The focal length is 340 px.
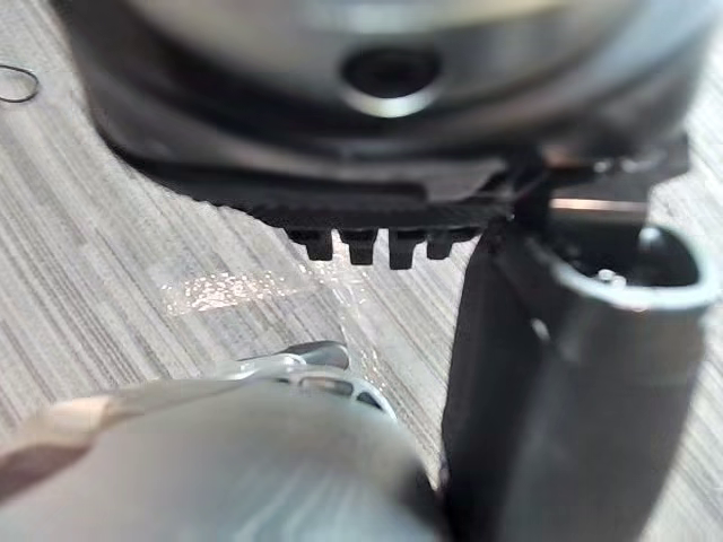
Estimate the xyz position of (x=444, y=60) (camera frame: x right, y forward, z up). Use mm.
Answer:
(8, 42, 29)

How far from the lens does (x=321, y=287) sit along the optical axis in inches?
22.35

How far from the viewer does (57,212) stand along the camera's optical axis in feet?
1.915

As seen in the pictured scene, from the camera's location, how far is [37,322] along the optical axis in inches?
22.48

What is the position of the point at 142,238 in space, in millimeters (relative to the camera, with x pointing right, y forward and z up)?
(-404, 582, 88)

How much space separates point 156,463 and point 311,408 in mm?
39

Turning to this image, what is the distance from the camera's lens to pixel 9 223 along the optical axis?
57.8 cm

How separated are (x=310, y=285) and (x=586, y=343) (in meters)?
0.544

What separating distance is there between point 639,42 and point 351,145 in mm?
42

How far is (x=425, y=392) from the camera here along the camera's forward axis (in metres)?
0.557

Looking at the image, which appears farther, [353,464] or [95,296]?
[95,296]

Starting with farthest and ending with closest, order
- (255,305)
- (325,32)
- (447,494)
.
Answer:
(255,305) > (447,494) > (325,32)

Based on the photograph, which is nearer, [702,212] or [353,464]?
[353,464]

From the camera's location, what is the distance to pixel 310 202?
60mm

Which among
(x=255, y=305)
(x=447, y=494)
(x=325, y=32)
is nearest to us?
(x=325, y=32)

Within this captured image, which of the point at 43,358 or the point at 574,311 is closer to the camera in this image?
the point at 574,311

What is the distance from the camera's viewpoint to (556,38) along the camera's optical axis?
0.042 meters

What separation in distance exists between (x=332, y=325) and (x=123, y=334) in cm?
35.1

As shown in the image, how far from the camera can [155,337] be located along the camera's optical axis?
0.562 m

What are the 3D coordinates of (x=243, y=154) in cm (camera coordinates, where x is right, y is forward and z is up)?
(-2.0, 5.1, 2.1)

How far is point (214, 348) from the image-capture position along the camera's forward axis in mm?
556

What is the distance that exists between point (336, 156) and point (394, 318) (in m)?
0.523

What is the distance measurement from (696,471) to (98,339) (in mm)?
1032
